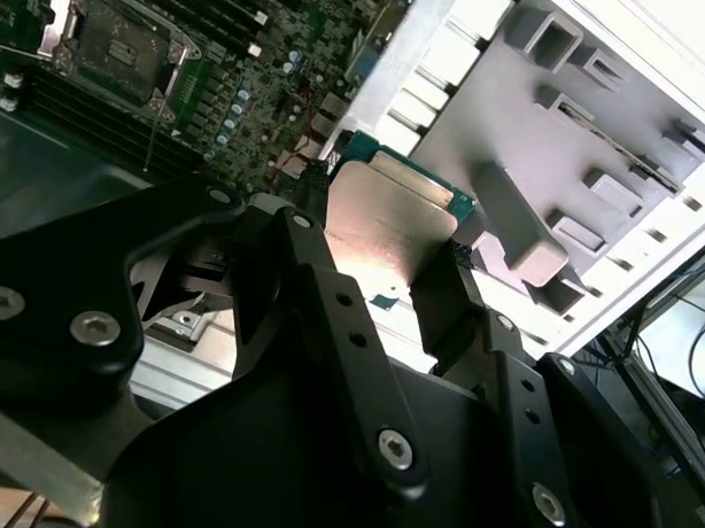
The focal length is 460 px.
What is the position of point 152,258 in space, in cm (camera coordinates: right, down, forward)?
(-3.7, -0.1, 8.4)

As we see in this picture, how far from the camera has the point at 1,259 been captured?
0.07 meters

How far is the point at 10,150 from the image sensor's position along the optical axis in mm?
326

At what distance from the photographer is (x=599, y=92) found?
361mm

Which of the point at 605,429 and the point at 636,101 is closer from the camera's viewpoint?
the point at 605,429

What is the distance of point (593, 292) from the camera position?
0.48 metres

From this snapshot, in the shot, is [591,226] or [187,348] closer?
[187,348]

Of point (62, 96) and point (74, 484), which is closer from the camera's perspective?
point (74, 484)

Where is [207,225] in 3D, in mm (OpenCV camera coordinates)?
(-31, -8, 96)

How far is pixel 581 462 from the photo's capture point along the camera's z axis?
3.72 inches

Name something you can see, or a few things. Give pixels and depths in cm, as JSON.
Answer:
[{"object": "cpu", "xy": [388, 214], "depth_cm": 14.2}, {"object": "socket", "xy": [118, 49], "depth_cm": 33.1}, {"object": "grey holder", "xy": [566, 123], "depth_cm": 37.5}]

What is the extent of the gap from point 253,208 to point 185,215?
25 millimetres

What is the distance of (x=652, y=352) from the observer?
1.47m

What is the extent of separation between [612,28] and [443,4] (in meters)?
0.23

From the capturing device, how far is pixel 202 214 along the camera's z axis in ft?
0.32

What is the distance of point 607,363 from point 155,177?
122.2 cm

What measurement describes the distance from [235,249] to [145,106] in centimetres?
30.8

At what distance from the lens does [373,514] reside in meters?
0.06
